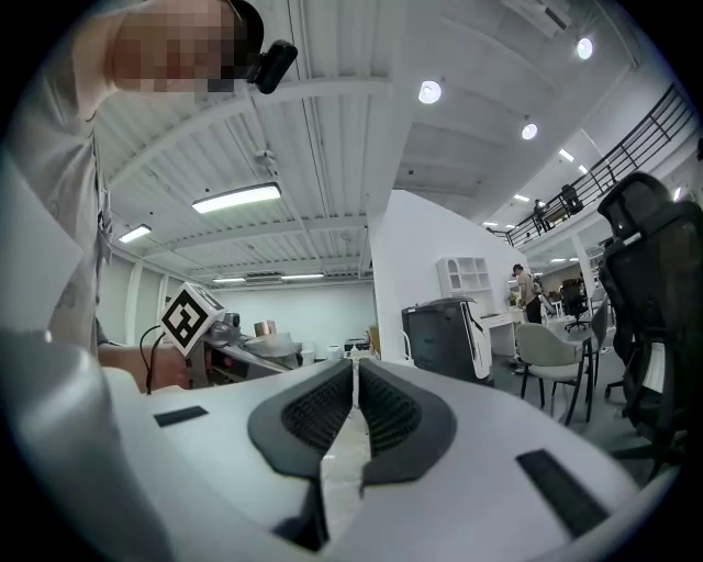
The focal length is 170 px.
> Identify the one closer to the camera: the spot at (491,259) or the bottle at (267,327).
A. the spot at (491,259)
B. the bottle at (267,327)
B. the bottle at (267,327)
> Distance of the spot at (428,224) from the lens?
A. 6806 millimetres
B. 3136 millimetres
B. 3136 millimetres
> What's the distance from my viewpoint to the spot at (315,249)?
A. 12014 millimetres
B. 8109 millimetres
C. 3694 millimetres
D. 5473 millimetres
C. 3694 millimetres
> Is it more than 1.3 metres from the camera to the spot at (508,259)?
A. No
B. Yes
B. Yes
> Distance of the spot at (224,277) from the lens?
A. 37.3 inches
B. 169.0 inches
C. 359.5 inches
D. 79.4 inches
B. 169.0 inches
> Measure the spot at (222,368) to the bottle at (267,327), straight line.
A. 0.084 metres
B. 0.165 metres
A. 0.084 metres
